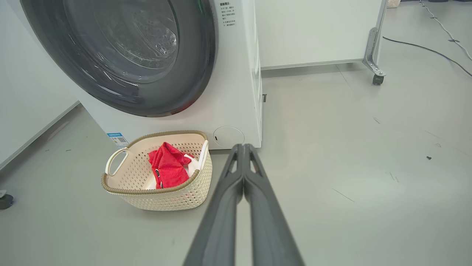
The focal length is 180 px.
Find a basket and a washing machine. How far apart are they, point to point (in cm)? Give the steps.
Basket: pixel (182, 197), depth ≈ 48.3 cm
Washing machine: pixel (158, 56), depth ≈ 49.3 cm
Offset in the image plane ≈ 38.6 cm
Depth offset = 49.3 − 48.3 = 1.0 cm
Straight-line distance = √(offset in the image plane² + depth offset²) = √(38.6² + 1.0²) = 38.6 cm
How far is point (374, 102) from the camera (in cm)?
78.6
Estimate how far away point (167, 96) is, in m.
0.489
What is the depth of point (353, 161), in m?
0.583
